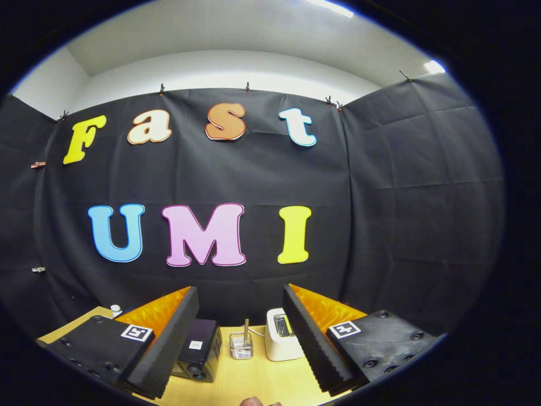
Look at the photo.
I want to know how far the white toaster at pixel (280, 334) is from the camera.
0.393 m
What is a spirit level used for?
A spirit level is used to check whether a surface is perfectly horizontal or vertical.
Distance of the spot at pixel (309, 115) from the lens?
0.967 m
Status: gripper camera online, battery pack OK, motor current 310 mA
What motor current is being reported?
The reported motor current is 310 mA.
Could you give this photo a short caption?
A two-fingered gripper faces a black curtain decorated with colourful letters.
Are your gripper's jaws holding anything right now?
No, there is nothing between the jaws.
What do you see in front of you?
I see my two gripper jaws over a light wooden table with a black box, a small clear container and a white appliance, in front of a black curtain with colourful letters spelling "Fast UMI".
